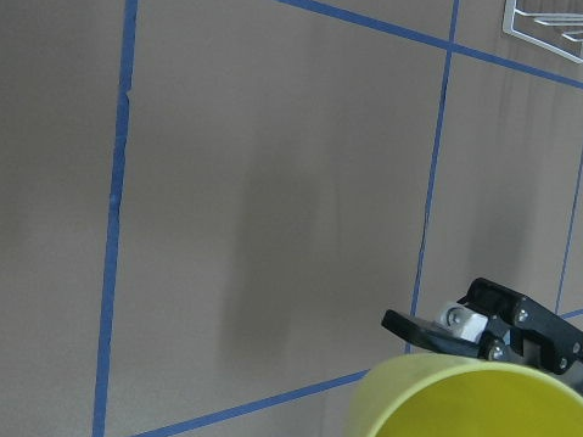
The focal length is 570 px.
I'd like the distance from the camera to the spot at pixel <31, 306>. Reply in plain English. Approximately 16.7 inches.
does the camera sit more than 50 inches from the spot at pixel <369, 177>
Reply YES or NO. NO.
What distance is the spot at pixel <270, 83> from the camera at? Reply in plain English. Roughly 20.3 inches from the viewpoint.
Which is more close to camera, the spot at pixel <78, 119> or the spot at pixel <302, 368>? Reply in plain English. That's the spot at pixel <78, 119>.
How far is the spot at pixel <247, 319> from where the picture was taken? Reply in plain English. 21.7 inches.
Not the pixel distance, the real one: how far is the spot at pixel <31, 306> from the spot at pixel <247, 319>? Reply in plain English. Somewhere around 7.8 inches.
